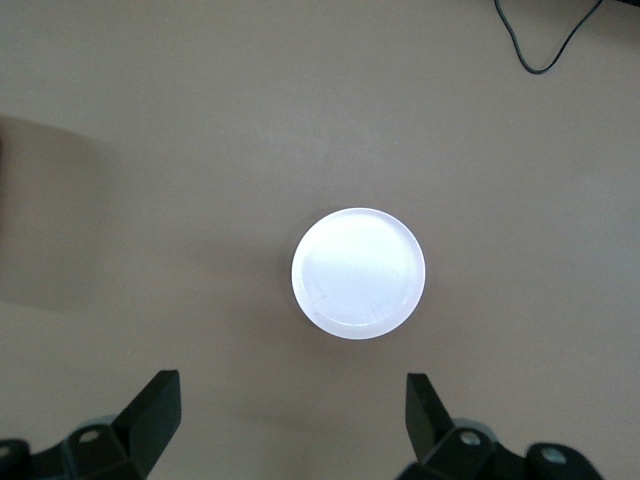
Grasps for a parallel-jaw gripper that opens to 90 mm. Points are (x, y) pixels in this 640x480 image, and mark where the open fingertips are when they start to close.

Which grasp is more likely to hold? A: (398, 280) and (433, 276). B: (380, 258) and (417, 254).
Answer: A

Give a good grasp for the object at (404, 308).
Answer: [[398, 274], [429, 281]]

